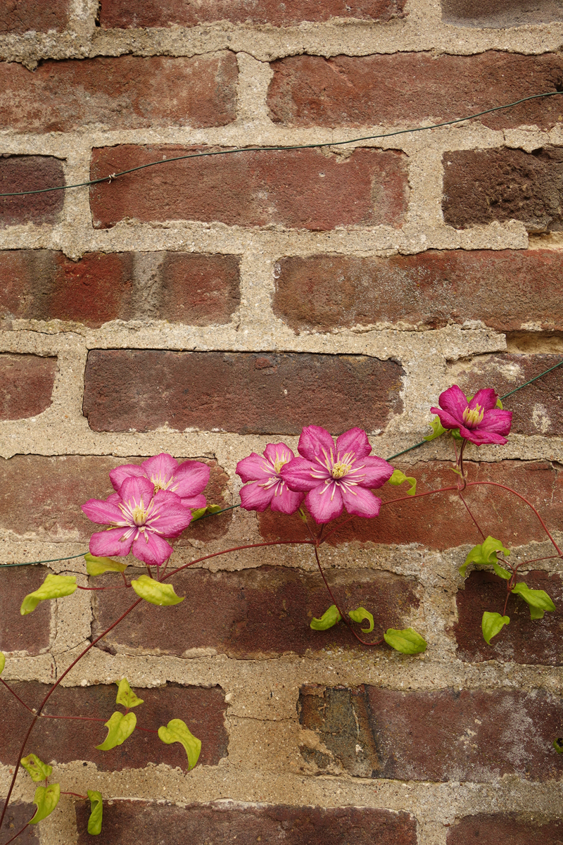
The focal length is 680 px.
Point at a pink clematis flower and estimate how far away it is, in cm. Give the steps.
Location: (337, 473)
Opposite edges: (293, 458), (381, 500)
Size in the image = sqrt((381 - 293)^2 + (500 - 458)^2) = 98 px
Actual size ≈ 6.1 cm
Distance from the camera = focal length * actual size / size in the image = 680 * 6.1 / 98 = 42.3 cm
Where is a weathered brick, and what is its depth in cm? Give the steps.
Location: (256, 612)
Opposite edges: (93, 624), (418, 599)
Size in the image = sqrt((418 - 93)^2 + (624 - 599)^2) = 326 px
Actual size ≈ 22.6 cm
Distance from the camera = focal length * actual size / size in the image = 680 * 22.6 / 326 = 47.1 cm
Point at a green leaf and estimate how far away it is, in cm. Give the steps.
Location: (49, 591)
Opposite edges: (20, 608), (75, 576)
Size in the image = sqrt((75 - 20)^2 + (608 - 576)^2) = 64 px
Actual size ≈ 3.7 cm
Distance from the camera = focal length * actual size / size in the image = 680 * 3.7 / 64 = 39.3 cm
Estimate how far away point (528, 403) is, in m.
0.486
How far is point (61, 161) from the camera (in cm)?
51.1
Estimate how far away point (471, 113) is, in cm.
50.3
